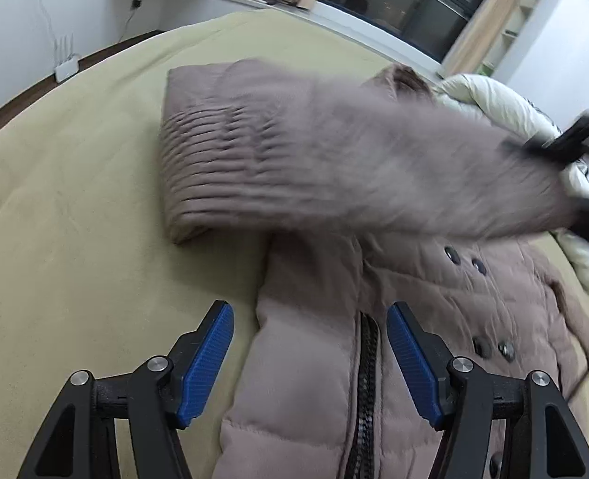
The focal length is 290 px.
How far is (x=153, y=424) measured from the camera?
51 millimetres

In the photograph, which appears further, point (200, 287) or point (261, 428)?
point (200, 287)

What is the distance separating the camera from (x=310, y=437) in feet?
0.353

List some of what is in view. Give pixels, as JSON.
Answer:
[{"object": "puffer coat", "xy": [356, 390]}]

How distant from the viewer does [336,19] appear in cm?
224.2

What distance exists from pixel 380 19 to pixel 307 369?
131.17 inches

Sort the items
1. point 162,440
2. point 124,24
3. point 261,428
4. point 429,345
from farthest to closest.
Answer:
1. point 124,24
2. point 261,428
3. point 429,345
4. point 162,440

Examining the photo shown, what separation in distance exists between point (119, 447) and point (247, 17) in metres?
0.965

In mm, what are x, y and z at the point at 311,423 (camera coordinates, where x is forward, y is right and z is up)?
(112, 6, -83)

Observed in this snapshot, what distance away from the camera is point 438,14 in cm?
211.1

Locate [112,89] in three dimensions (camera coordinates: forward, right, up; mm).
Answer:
(227, -194, 155)

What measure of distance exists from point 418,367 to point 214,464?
0.093 metres

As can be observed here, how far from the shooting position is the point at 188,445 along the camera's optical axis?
0.303 feet

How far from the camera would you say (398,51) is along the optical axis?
2.393 metres

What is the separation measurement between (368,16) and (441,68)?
0.986m

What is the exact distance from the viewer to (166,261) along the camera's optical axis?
0.459 feet

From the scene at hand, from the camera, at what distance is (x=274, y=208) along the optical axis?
13.4 centimetres

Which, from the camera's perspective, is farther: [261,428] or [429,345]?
[261,428]
